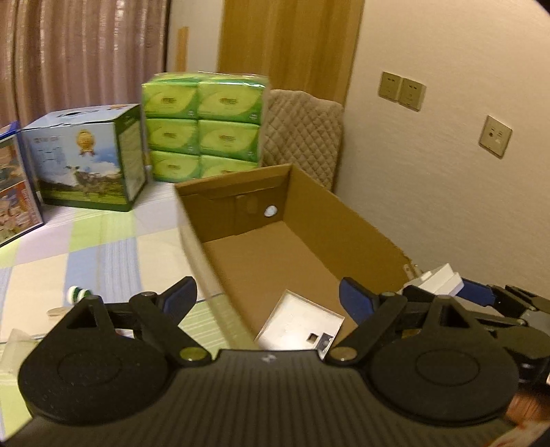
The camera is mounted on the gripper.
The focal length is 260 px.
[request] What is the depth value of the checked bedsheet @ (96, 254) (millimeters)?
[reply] The checked bedsheet @ (96, 254) sits about 388 millimeters away.
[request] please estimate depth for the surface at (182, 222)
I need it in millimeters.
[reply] About 351 millimeters from the camera.
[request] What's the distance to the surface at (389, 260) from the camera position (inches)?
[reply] 12.2 inches.
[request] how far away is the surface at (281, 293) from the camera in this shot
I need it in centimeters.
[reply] That's 38.9 centimeters.
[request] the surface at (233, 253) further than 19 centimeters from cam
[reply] yes
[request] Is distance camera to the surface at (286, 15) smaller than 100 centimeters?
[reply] yes
